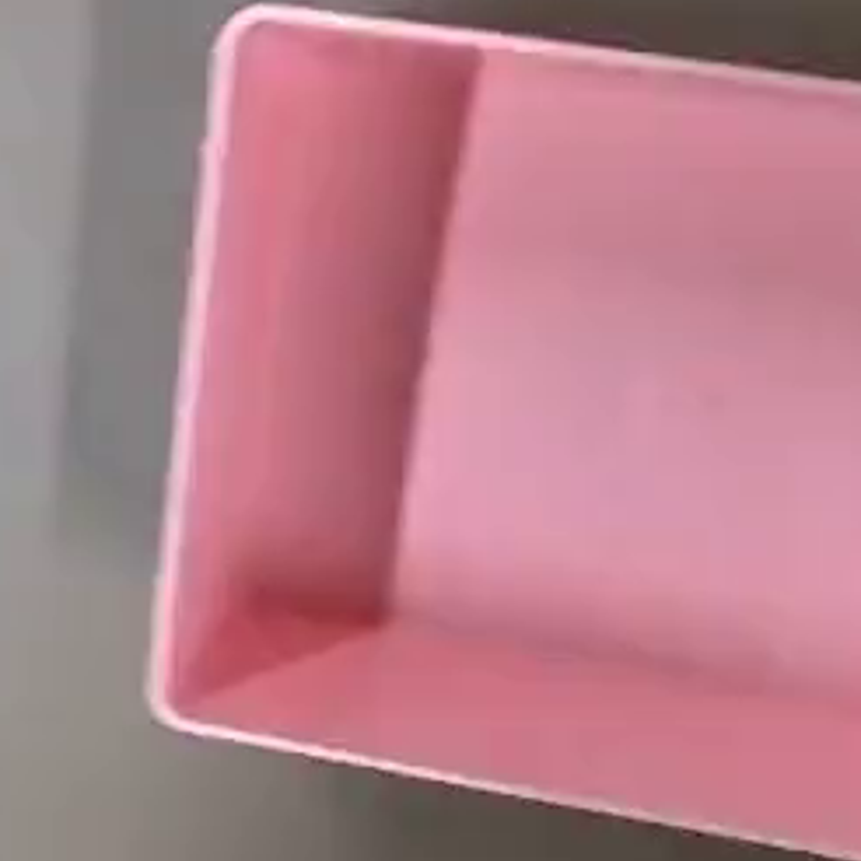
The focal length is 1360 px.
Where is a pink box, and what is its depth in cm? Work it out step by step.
Position in the image: (698, 446)
Edges: (693, 828), (795, 79)
Size in pixels = √((795 - 693)² + (828 - 79)²) = 756 px
Actual size ≈ 26.1 cm
Depth = focal length × actual size / size in pixels = 1360 × 26.1 / 756 = 47.0 cm
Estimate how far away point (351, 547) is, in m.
0.54
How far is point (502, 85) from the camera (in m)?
0.49
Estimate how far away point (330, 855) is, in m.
0.59
